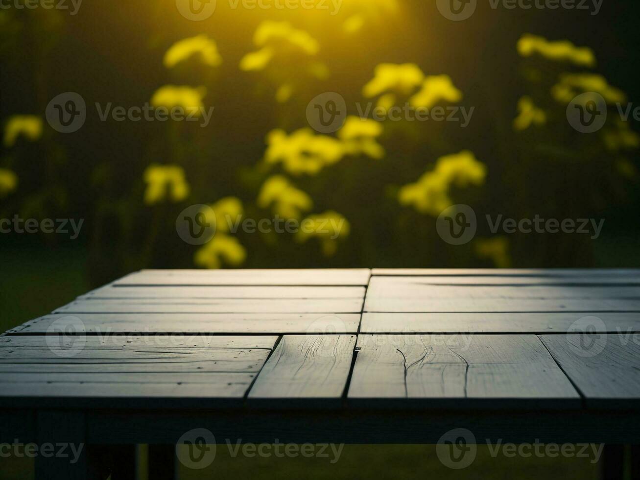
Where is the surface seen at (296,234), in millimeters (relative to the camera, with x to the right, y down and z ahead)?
(-103, -23, 2883)

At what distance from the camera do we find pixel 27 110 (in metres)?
4.15

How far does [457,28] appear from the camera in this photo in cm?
345

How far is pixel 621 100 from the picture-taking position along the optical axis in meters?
2.81

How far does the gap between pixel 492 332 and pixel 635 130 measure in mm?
3950

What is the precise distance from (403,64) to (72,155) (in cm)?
222

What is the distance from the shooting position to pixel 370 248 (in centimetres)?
312

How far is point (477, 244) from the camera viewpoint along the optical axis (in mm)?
2844

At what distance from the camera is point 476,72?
10.5ft

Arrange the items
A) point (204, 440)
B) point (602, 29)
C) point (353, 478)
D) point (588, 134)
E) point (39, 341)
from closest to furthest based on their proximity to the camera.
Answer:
point (204, 440), point (39, 341), point (353, 478), point (588, 134), point (602, 29)

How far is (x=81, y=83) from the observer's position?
150 inches

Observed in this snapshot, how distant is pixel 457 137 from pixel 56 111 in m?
2.20

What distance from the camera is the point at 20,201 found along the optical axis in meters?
4.19

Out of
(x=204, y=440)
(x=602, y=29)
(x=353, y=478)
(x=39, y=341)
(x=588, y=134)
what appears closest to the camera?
(x=204, y=440)

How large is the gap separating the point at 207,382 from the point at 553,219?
232 centimetres

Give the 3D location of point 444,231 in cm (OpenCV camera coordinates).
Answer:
(53, -3, 283)

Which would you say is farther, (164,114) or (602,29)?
(602,29)

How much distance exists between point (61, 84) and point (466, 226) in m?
2.43

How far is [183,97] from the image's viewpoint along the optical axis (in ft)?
9.69

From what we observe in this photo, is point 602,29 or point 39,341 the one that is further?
point 602,29

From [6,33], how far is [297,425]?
3.28 metres

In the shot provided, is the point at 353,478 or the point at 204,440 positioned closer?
the point at 204,440

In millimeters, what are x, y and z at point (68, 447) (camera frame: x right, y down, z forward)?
(-305, 252, 798)
